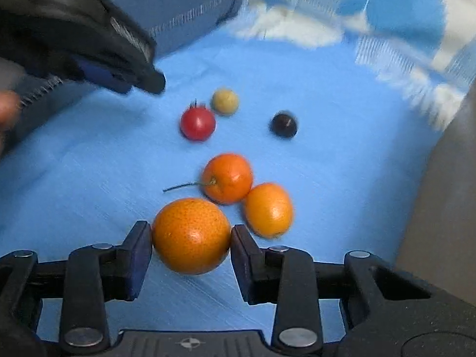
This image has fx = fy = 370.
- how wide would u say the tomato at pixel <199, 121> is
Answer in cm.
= 3.1
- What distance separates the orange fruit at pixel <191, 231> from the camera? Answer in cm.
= 12.9
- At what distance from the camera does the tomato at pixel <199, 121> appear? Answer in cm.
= 31.7
